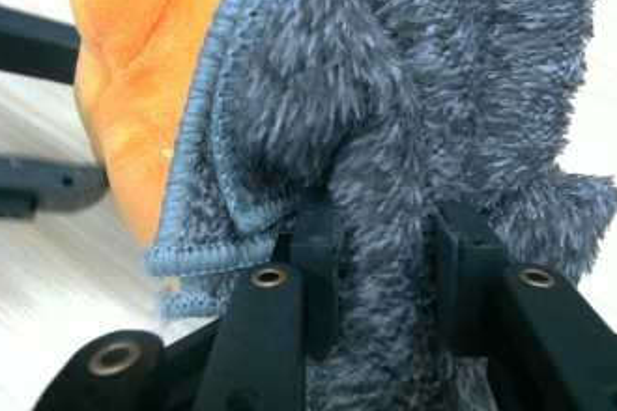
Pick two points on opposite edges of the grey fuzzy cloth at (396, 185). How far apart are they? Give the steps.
Physical size ~ 10.6 cm
Edge pixels: (169, 185), (612, 185)
Apparent size = 612 - 169 = 443 px
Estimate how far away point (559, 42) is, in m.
0.090
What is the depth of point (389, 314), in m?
0.083
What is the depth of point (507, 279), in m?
0.070
